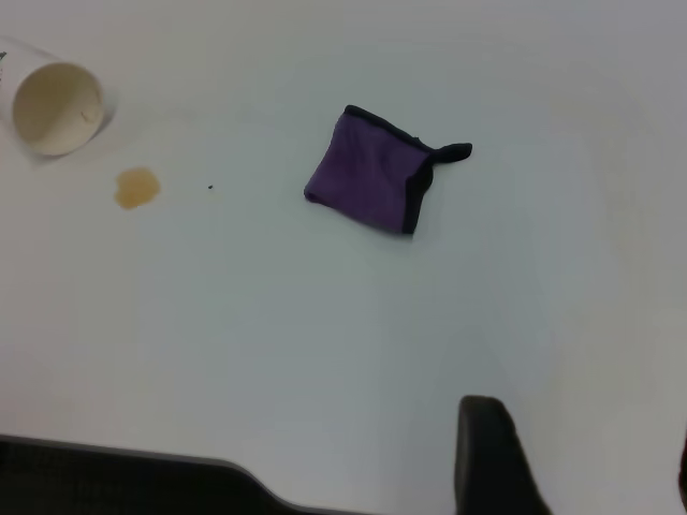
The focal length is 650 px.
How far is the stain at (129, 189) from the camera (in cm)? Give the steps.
Actual span: about 3.9 cm
Edge pixels: (115, 195), (155, 179)
Span in the image = sqrt((155 - 115)^2 + (195 - 179)^2) = 43 px
Depth = focal length * actual span / span in the image = 650 * 3.9 / 43 = 59.0 cm
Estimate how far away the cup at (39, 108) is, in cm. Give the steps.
Actual span: about 7.8 cm
Edge pixels: (25, 144), (59, 59)
Span in the image = sqrt((59 - 25)^2 + (144 - 59)^2) = 92 px
Depth = focal length * actual span / span in the image = 650 * 7.8 / 92 = 55.1 cm
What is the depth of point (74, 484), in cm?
46.3
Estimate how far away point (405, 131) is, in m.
0.632
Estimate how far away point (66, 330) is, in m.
0.524
